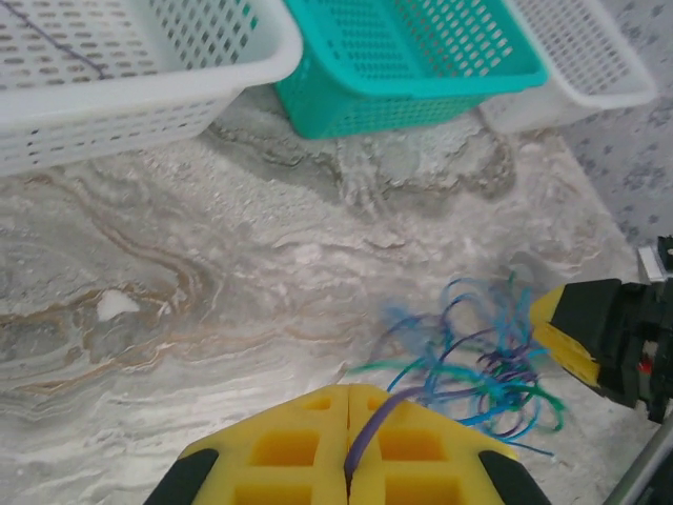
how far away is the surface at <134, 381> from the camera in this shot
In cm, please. That's 23.0 cm.
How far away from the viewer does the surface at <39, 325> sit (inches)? I'd estimate 8.7 in.
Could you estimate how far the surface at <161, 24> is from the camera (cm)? Somewhere near 31.1 cm.
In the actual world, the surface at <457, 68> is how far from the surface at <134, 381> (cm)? Best guess: 41.9 cm.
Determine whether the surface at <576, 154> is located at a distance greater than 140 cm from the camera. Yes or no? No
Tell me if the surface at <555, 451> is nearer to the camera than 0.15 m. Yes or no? No
